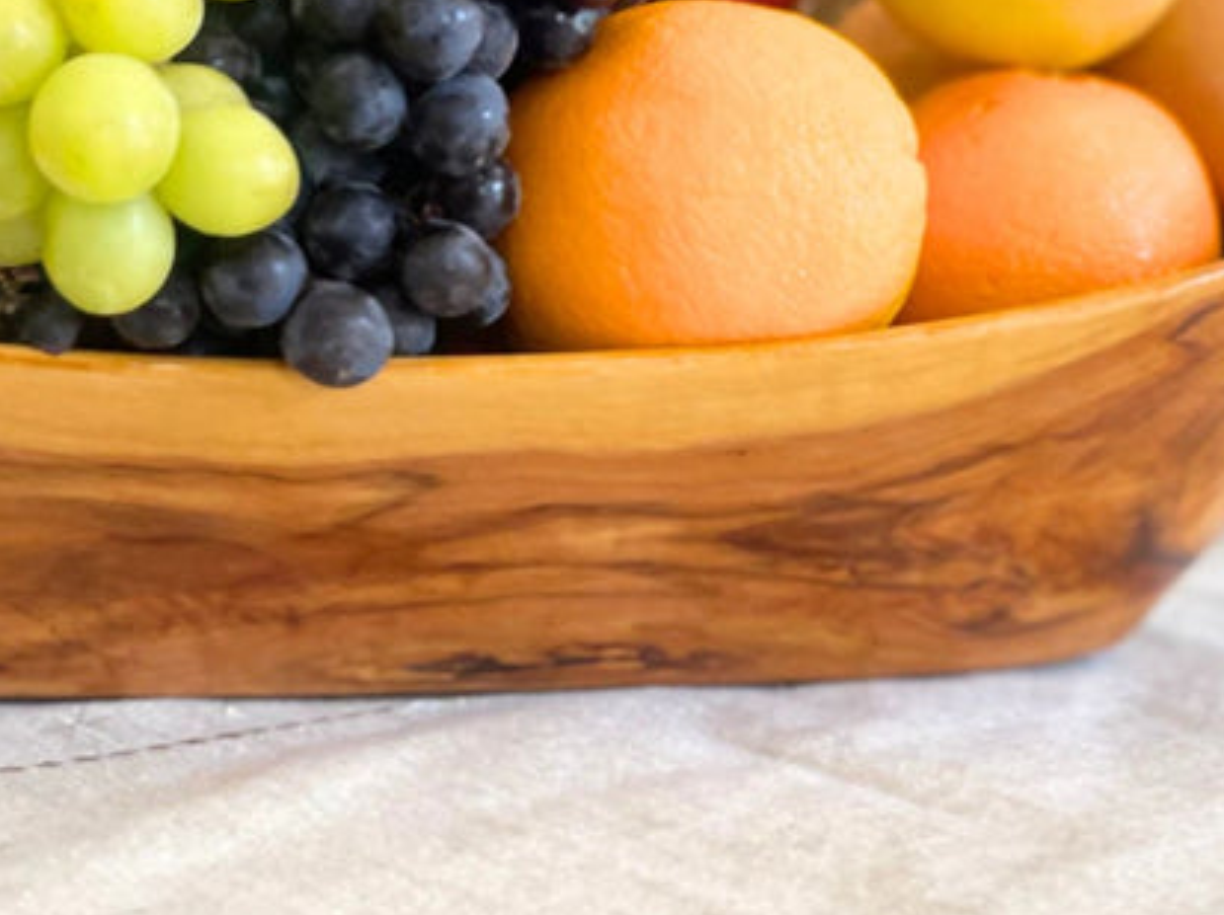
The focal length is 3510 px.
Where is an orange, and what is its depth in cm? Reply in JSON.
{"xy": [709, 185], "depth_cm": 68.3}
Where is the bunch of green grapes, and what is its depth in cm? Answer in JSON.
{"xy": [78, 69], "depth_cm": 65.2}
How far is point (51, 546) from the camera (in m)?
0.68
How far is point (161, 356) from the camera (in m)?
0.67
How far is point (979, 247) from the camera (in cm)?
72.8
